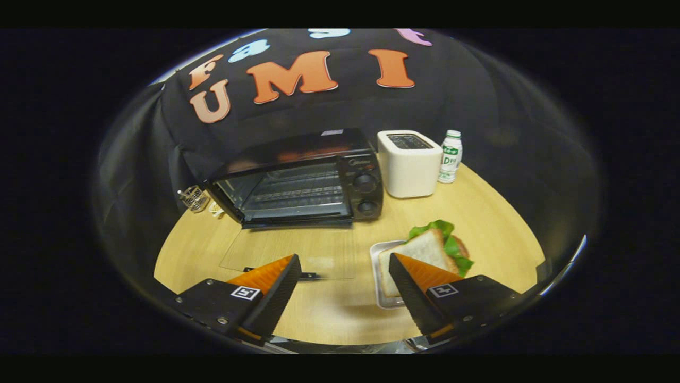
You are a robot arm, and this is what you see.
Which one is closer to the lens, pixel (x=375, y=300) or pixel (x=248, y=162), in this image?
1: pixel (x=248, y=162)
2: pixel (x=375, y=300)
2
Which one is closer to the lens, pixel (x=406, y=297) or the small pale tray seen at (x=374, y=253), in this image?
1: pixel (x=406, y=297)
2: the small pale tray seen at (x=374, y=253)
1
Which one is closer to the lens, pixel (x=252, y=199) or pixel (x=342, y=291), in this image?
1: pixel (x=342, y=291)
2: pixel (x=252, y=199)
1
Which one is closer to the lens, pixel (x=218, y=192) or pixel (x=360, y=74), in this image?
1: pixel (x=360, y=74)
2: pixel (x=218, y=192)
2
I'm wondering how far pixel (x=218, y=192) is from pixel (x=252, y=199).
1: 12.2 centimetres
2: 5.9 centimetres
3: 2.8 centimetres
1
